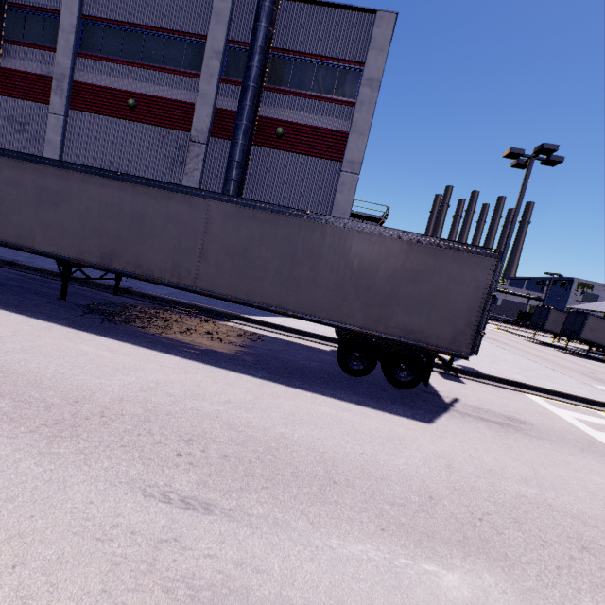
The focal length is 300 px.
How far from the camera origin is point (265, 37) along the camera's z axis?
13383 millimetres

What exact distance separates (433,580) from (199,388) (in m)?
4.20

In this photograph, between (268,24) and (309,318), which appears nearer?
(309,318)

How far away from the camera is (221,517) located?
9.62ft

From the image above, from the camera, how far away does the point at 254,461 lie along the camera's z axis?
385cm

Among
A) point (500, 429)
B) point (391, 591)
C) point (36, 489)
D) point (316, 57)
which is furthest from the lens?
point (316, 57)

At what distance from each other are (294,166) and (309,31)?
6446 millimetres

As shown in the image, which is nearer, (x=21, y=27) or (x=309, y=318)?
(x=309, y=318)

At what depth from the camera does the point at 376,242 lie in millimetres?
7809

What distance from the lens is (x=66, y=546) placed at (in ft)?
7.75

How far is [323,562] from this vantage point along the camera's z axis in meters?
2.70

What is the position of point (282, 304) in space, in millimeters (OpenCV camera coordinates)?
(-555, 65, 8258)

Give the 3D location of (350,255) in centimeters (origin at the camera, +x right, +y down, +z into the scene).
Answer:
(125, -123, 792)

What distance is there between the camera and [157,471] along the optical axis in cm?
333

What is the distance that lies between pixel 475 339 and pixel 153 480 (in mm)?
7507

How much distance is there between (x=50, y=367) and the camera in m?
5.06

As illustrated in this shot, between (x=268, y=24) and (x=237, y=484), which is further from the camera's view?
(x=268, y=24)

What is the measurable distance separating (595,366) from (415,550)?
31.9m

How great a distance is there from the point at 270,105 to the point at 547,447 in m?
17.2

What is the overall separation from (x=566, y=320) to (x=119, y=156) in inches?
1721

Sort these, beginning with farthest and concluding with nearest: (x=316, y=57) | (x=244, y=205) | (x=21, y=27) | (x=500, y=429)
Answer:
1. (x=21, y=27)
2. (x=316, y=57)
3. (x=244, y=205)
4. (x=500, y=429)

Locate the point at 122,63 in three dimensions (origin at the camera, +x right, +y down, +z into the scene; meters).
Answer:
(-9.45, -12.53, 15.88)

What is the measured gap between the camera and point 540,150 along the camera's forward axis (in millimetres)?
13516
